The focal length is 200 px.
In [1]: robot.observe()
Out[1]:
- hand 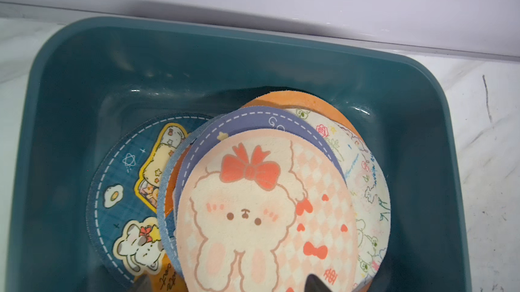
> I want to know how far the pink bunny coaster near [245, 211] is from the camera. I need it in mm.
Estimated at 182 millimeters.
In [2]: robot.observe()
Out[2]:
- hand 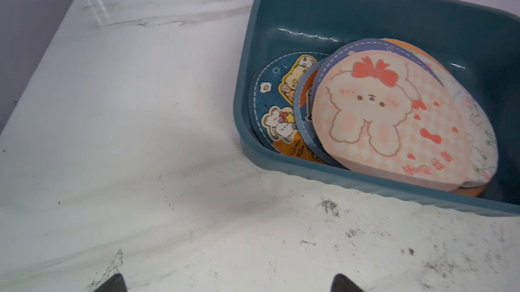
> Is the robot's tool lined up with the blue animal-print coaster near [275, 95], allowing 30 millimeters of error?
No.
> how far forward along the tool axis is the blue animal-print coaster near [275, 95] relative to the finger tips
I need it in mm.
227 millimeters.
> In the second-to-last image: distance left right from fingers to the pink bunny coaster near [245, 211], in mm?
Estimate: 11 millimeters right.
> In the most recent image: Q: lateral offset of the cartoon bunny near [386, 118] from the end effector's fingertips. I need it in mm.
It comes to 175 millimeters right.
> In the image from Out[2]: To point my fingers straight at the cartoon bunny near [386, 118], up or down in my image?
Up, toward the cartoon bunny near [386, 118].
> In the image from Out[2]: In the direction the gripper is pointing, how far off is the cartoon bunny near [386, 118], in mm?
170 millimeters along the approach axis.
